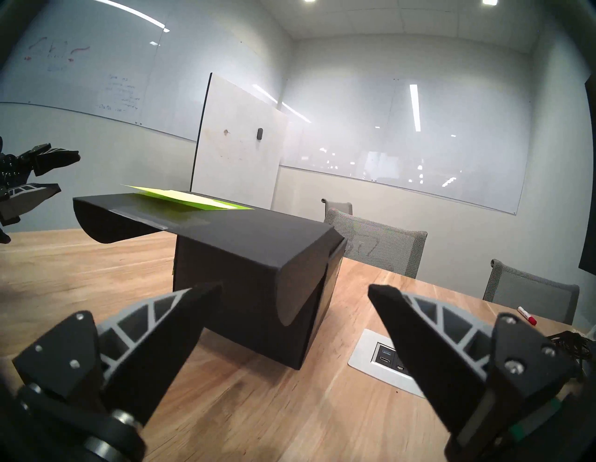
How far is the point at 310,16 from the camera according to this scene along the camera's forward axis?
2.357m

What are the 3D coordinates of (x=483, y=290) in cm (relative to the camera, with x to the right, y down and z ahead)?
(188.2, 65.5, 196.7)

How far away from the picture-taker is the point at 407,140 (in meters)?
2.318

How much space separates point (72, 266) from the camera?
1.227 feet

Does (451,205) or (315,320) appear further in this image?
(451,205)

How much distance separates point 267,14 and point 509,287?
344.7 cm

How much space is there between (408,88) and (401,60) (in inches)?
14.78

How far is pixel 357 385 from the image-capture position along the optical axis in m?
0.271

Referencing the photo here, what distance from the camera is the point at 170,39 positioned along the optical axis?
1.615 m

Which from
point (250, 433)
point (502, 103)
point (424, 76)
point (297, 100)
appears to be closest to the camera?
point (250, 433)

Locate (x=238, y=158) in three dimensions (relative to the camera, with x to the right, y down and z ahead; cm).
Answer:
(-58.1, -68.7, 230.4)

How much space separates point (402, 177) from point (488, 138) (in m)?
0.941

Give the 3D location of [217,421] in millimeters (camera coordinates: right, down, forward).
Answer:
(-75, 192, 188)

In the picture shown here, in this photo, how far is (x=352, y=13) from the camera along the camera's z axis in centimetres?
214.5

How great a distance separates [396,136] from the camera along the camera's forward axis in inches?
93.47

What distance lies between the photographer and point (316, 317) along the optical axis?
26.8cm

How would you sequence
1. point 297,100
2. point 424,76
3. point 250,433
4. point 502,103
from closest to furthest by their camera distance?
point 250,433, point 502,103, point 424,76, point 297,100

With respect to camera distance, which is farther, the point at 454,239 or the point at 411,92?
the point at 411,92

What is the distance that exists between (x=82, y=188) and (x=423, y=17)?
3.488 meters

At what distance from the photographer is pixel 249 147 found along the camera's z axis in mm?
2396

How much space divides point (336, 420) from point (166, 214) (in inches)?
10.52

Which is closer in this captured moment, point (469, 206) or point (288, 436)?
point (288, 436)

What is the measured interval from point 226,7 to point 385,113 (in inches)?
79.95
